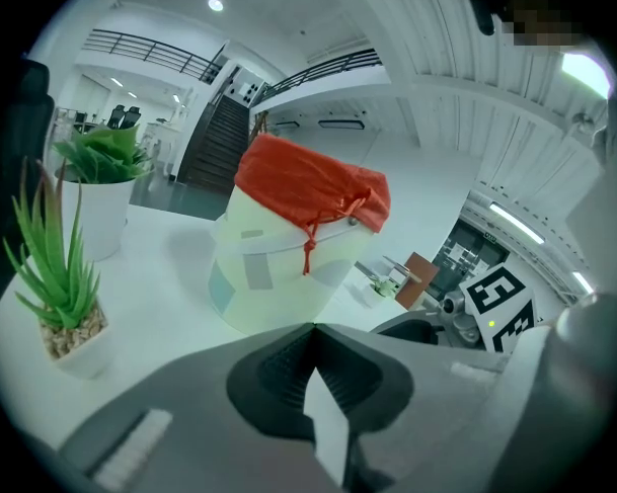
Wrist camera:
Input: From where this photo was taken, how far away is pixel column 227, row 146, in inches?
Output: Around 103.4 in.
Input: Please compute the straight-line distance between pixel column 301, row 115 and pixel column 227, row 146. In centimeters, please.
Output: approx 178.8 cm
